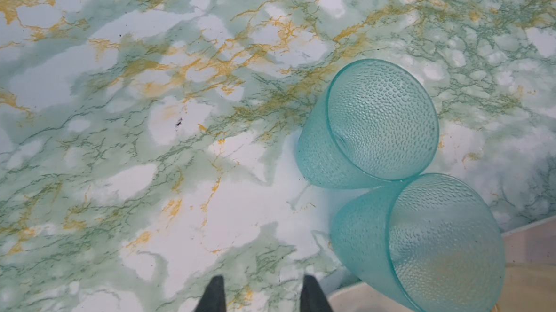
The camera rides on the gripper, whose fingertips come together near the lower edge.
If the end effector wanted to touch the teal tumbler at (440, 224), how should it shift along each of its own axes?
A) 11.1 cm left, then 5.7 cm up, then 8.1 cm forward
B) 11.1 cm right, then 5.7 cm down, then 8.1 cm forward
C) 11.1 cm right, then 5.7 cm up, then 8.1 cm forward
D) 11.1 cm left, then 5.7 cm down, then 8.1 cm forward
B) 11.1 cm right, then 5.7 cm down, then 8.1 cm forward
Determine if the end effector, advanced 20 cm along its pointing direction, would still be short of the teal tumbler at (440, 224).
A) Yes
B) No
B) No
